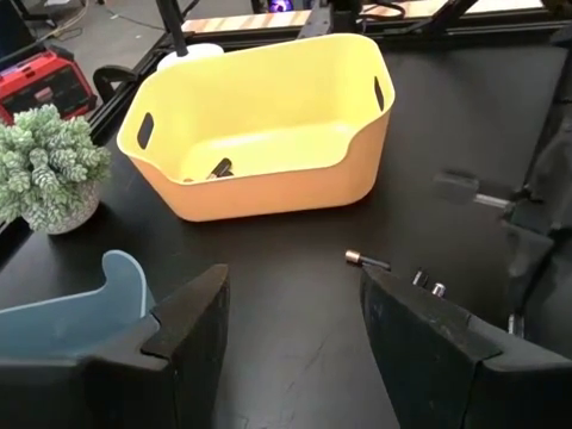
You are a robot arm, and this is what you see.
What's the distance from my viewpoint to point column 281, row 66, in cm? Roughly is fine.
roughly 51cm

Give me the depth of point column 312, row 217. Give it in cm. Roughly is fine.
roughly 46cm

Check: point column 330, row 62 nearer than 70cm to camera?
yes

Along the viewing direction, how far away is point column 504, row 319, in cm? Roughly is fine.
roughly 34cm

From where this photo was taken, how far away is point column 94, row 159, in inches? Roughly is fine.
roughly 18in

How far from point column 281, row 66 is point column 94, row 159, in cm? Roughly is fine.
roughly 26cm

